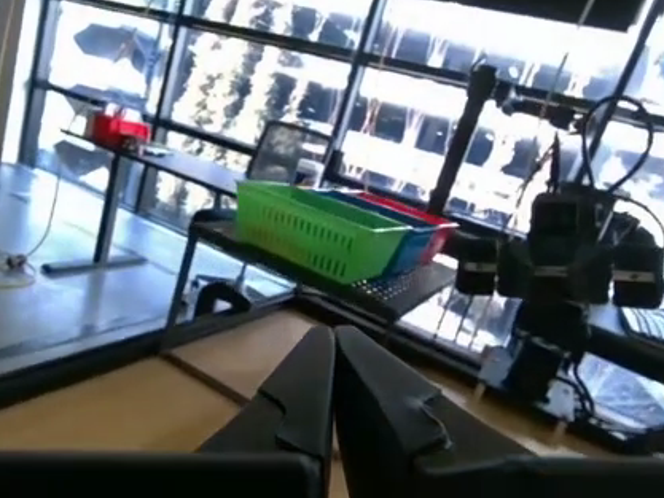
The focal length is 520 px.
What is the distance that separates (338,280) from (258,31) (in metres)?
3.755

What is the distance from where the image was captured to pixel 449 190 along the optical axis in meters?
1.374

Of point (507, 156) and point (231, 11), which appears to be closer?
point (507, 156)

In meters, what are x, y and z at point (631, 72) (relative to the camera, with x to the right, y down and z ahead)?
(1.662, -0.987, 3.059)

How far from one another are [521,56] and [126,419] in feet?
11.183

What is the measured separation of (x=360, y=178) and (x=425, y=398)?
11.758 feet

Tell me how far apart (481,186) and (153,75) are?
9.206ft

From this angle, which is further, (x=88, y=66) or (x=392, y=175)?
(x=88, y=66)

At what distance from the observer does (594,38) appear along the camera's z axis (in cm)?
315.2

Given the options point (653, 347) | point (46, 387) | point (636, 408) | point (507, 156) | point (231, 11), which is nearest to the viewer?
point (46, 387)

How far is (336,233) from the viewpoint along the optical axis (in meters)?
0.464

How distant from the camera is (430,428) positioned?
65 mm

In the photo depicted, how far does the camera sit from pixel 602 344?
1141 millimetres

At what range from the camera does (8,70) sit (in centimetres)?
428.1

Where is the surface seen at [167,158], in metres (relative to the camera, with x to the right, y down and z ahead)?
(-0.854, -0.471, 2.614)

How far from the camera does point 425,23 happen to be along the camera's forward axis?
344.3cm

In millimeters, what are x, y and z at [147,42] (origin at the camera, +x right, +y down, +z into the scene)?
(-1517, -1696, 4114)

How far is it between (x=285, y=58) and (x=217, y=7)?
733mm

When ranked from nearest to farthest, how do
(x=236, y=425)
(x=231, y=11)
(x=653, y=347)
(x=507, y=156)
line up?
(x=236, y=425) → (x=653, y=347) → (x=507, y=156) → (x=231, y=11)

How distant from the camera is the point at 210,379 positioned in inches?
20.95

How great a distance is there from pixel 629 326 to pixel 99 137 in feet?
7.920

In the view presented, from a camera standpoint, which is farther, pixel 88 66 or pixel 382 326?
pixel 88 66

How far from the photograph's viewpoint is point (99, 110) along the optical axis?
253.0 cm
